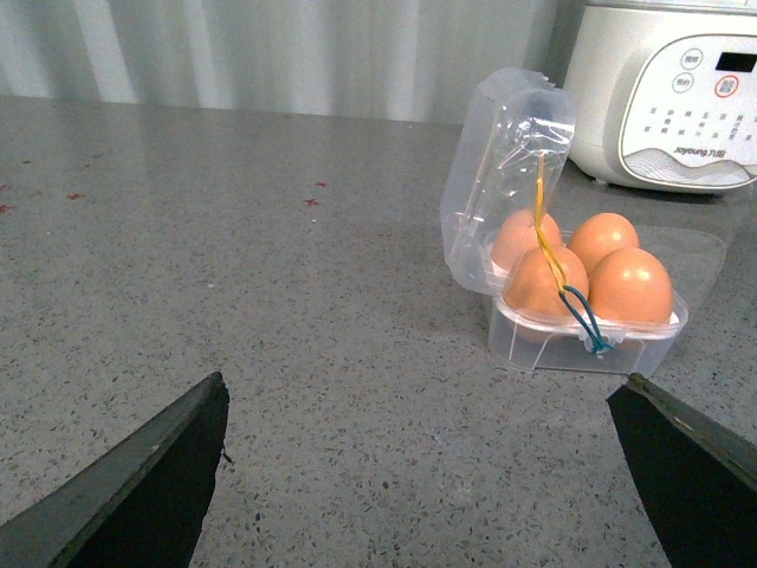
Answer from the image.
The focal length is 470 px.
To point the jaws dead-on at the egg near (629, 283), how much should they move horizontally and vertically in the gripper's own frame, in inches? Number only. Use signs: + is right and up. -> (4.7, -1.8)
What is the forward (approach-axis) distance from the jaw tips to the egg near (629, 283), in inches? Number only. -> 5.2
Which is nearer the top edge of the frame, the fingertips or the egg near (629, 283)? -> the egg near (629, 283)
